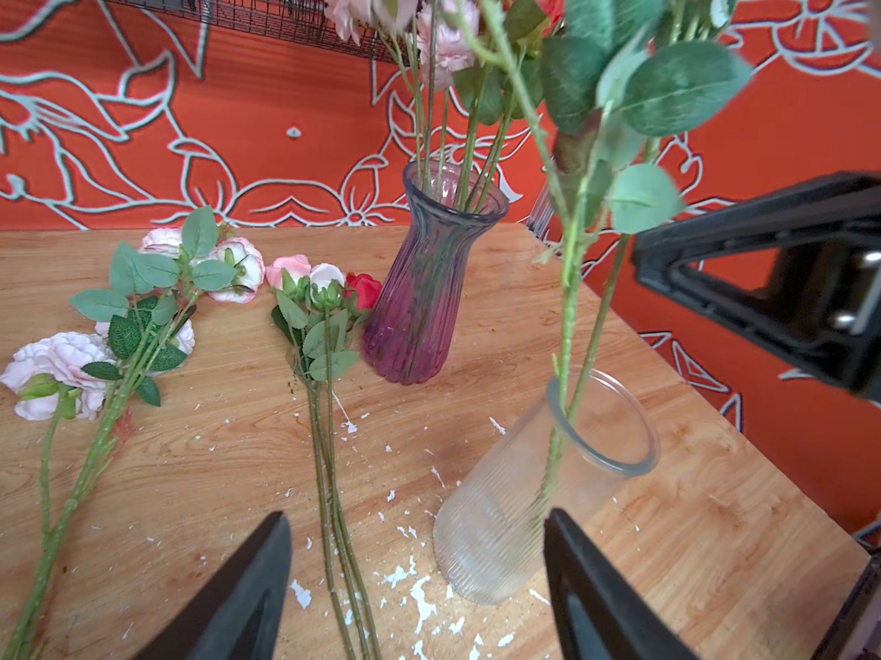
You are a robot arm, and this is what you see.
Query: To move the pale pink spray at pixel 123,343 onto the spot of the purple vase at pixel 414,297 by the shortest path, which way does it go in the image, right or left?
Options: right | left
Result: right
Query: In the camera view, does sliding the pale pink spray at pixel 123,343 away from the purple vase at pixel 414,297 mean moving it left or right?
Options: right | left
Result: left
